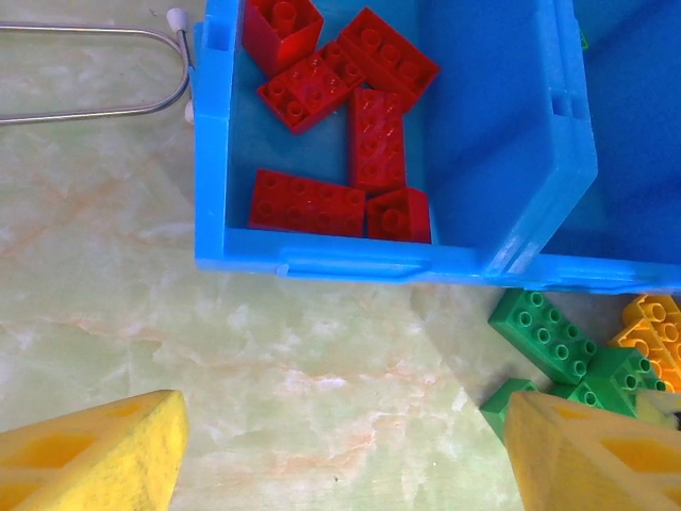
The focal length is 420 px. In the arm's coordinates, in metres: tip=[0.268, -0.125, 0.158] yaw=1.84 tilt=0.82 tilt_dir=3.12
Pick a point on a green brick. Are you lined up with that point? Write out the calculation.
Green brick: pixel (526, 318)
Where the gripper would land if lowered vertically: (268, 375)
Offset right in the image ≈ 0.155 m
Offset up in the image ≈ 0.035 m
Image right, in the arm's axes = (cos(yaw), sin(yaw)) = (cos(1.84), sin(1.84)) = (-0.266, 0.964)
Image up, in the arm's axes = (-sin(yaw), cos(yaw)) = (-0.964, -0.266)
Move = offset right × image right + offset up × image up = 0.155 × (-0.266, 0.964) + 0.035 × (-0.964, -0.266) = (-0.075, 0.140) m
Target = tip + move = (0.268, -0.125) + (-0.075, 0.140) = (0.193, 0.015) m
Length of the move = √((-0.075)² + 0.140²) = 0.159 m
Lined up (within 0.02 m)? 0.159 ≥ 0.02, so no
